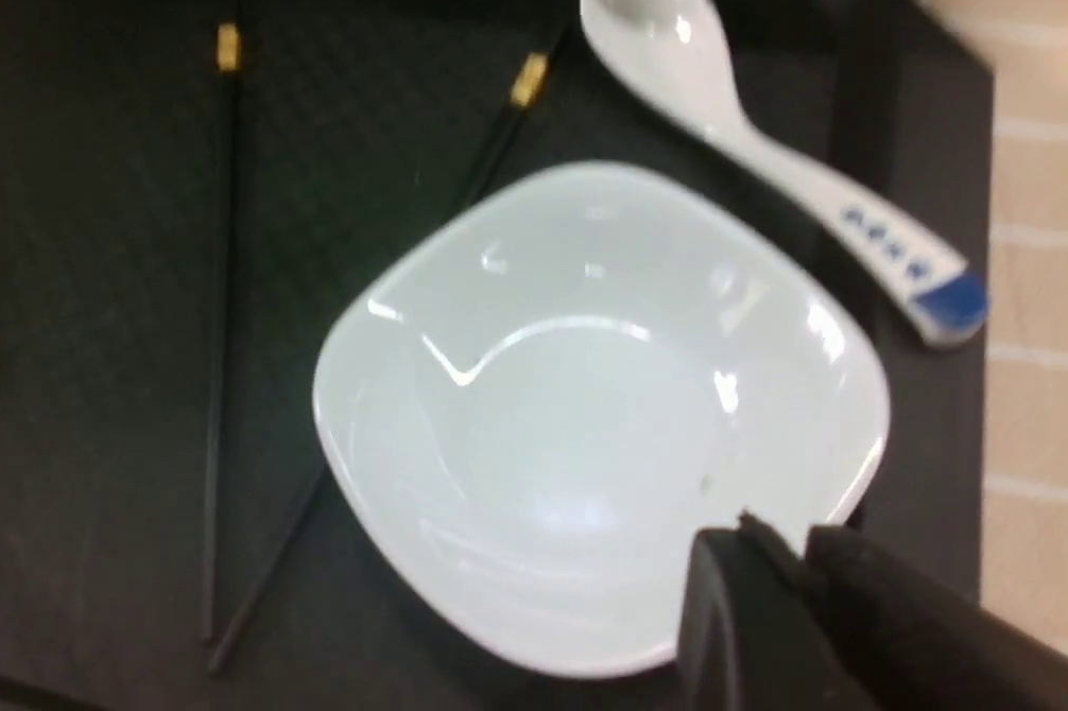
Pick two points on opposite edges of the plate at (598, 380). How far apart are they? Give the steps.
Actual size ≈ 12.5 cm
Edges: (397, 570), (787, 257)
Size in pixels = √((787 − 397)² + (570 − 257)²) = 500 px
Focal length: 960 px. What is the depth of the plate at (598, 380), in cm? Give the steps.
Depth = focal length × actual size ÷ size in pixels = 960 × 12.5 ÷ 500 = 24.0 cm
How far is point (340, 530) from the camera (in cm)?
26.2
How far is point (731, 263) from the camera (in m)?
0.249
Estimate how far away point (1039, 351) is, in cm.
26.4
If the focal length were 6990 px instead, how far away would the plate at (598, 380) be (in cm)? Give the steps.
Depth = focal length × actual size ÷ size in pixels = 6990 × 12.5 ÷ 500 = 174.8 cm
